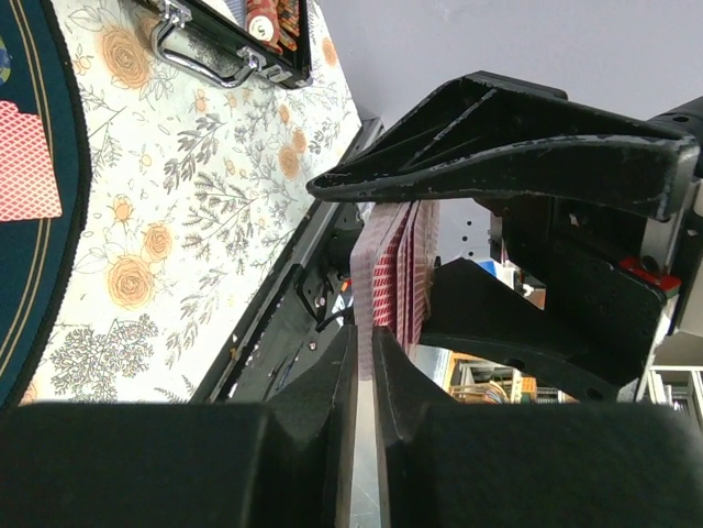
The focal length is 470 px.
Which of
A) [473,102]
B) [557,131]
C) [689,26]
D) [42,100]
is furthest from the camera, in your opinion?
[689,26]

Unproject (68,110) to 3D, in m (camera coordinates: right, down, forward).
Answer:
(-0.187, -0.101, 0.320)

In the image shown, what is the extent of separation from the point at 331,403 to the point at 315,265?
49.7cm

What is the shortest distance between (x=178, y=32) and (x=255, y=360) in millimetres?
309

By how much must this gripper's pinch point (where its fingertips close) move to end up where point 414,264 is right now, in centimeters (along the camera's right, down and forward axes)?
(2.0, -2.0, 3.8)

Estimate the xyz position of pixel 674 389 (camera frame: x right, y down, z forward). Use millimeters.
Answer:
(2705, 1051, 3776)

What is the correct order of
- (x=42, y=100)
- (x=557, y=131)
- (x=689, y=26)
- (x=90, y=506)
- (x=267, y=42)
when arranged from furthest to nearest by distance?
(x=689, y=26), (x=267, y=42), (x=42, y=100), (x=557, y=131), (x=90, y=506)

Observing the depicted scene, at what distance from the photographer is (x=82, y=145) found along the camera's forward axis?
0.328 meters

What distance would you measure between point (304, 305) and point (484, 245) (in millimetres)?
219

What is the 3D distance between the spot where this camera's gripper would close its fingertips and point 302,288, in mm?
410

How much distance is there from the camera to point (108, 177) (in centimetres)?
34.8

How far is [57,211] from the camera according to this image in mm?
307

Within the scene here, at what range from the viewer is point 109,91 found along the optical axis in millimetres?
354

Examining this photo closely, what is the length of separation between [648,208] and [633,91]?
0.686m

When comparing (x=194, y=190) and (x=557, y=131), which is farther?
(x=194, y=190)

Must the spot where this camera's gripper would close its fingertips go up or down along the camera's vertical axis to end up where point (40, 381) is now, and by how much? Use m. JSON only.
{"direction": "down", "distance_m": 0.052}

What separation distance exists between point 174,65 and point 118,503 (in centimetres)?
44.2

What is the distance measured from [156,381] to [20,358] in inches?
4.16

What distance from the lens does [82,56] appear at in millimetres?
337

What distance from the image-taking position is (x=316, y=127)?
63.0 cm

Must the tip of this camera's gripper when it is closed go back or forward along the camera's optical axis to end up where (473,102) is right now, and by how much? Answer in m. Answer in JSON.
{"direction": "forward", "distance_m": 0.036}

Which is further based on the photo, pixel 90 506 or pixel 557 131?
pixel 557 131

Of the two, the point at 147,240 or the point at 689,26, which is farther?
the point at 689,26

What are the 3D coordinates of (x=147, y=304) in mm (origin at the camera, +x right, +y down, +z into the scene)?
(-157, 31, 370)

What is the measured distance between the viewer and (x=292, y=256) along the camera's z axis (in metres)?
0.555

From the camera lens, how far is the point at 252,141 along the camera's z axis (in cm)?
50.2

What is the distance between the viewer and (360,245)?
15.2 centimetres
